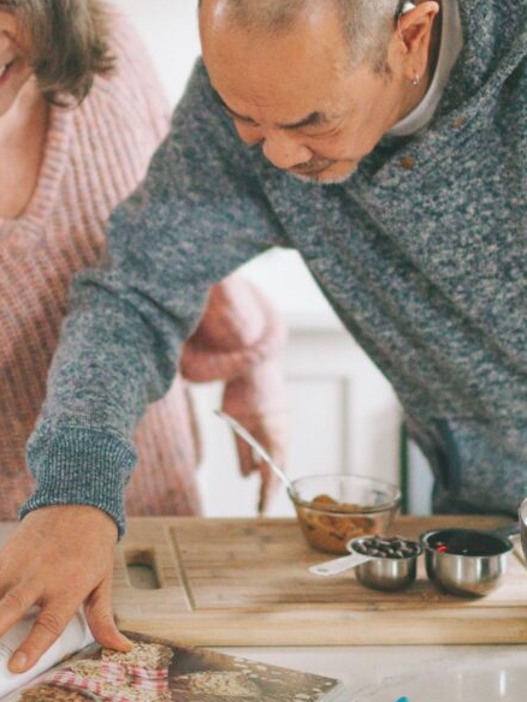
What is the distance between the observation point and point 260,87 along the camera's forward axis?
112 centimetres

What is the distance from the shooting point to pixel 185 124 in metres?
1.38

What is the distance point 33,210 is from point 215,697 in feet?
2.22

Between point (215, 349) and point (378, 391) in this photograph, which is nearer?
point (215, 349)

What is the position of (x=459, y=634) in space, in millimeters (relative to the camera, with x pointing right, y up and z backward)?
(164, -237, -1110)

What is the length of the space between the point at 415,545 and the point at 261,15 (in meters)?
0.50

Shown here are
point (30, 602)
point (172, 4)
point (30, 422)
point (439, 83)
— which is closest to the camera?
point (30, 602)

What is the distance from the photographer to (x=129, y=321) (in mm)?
1375

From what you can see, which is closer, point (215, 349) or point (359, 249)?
point (359, 249)

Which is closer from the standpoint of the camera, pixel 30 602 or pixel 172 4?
pixel 30 602

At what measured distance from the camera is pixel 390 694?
3.37 feet

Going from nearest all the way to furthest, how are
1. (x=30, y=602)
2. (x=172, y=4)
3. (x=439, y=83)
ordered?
(x=30, y=602) < (x=439, y=83) < (x=172, y=4)

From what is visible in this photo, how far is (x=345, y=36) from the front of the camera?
3.64 ft

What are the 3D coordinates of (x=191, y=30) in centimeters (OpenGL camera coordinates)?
(-16, 73, -293)

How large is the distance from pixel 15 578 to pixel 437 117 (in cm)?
58

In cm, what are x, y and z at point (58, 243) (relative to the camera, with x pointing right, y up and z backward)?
(-24, 12, -148)

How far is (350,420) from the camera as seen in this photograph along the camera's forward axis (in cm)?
304

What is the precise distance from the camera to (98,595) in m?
1.09

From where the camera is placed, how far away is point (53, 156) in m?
1.49

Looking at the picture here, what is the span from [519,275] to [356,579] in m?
0.34

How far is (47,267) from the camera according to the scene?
4.83 feet

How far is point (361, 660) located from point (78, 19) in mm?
768

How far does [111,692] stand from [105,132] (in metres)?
0.77
